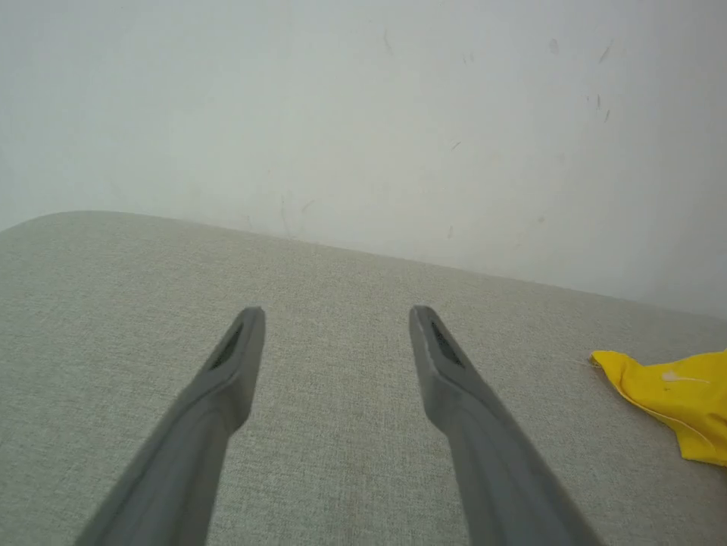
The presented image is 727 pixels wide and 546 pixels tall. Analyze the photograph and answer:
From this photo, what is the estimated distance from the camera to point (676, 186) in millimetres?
523

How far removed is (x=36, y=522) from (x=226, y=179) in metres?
0.492

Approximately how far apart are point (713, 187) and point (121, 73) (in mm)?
846

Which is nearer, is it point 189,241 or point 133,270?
point 133,270

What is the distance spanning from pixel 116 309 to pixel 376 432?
21.4 centimetres

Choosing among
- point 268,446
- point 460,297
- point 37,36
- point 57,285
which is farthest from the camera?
point 37,36

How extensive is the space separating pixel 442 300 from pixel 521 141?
28.6 cm

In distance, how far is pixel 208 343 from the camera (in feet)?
0.851

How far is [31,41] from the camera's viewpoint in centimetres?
48.2

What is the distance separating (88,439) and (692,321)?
57.3 centimetres

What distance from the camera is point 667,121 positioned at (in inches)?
18.94

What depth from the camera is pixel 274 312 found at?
11.85 inches

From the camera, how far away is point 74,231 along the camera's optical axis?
39.2 centimetres

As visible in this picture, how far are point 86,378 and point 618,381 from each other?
1.175ft

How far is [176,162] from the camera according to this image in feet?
1.846

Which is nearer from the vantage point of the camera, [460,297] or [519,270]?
[460,297]

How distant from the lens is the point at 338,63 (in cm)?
47.7

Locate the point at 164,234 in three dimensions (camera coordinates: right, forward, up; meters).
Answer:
(-0.221, 0.408, 0.042)

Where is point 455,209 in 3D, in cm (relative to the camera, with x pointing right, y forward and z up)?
(13.7, 56.7, 9.4)

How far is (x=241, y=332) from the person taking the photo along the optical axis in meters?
0.093

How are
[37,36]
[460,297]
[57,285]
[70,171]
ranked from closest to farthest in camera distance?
[57,285] < [460,297] < [37,36] < [70,171]

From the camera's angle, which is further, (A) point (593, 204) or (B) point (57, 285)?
(A) point (593, 204)

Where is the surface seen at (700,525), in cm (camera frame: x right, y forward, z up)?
(18.5, 20.3, -13.8)
